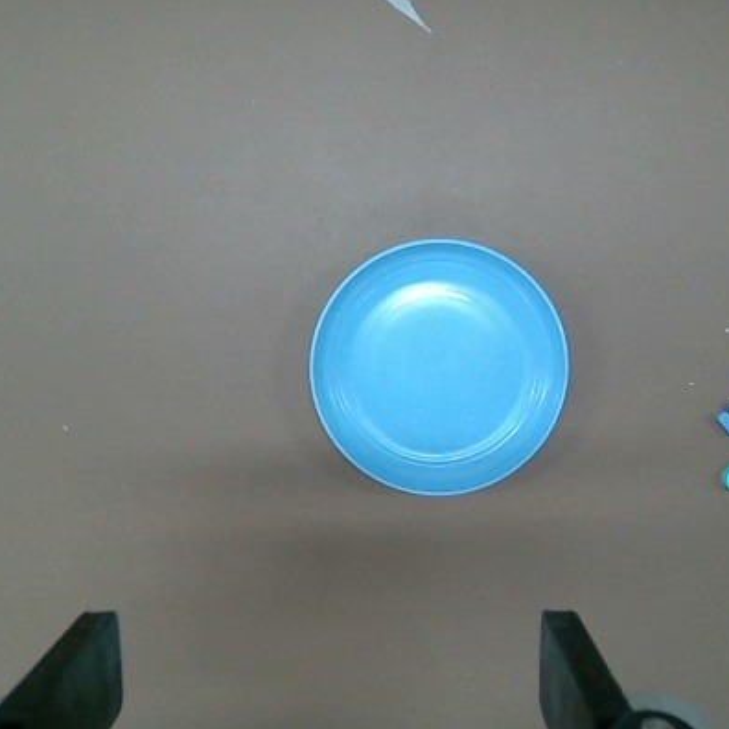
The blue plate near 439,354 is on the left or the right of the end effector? I'm going with right.
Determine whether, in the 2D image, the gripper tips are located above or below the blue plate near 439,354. The gripper tips appear below the blue plate near 439,354 in the 2D image.
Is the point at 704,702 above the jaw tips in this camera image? No.
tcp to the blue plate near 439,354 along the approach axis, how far 40.2 centimeters or so.
